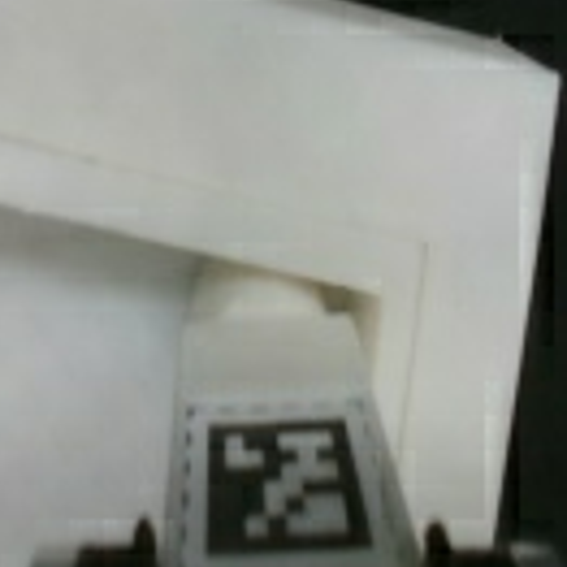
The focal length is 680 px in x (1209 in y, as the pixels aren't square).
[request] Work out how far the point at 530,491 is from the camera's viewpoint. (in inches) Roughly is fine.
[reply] Roughly 7 inches.
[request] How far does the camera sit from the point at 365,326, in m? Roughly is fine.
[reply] Somewhere near 0.13 metres.
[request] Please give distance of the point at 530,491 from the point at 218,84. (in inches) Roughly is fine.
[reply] Roughly 4 inches.
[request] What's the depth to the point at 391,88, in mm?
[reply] 118 millimetres, roughly.
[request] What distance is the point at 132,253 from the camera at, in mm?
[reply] The camera is 147 millimetres from the point at 132,253.
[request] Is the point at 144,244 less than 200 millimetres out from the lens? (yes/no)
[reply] yes
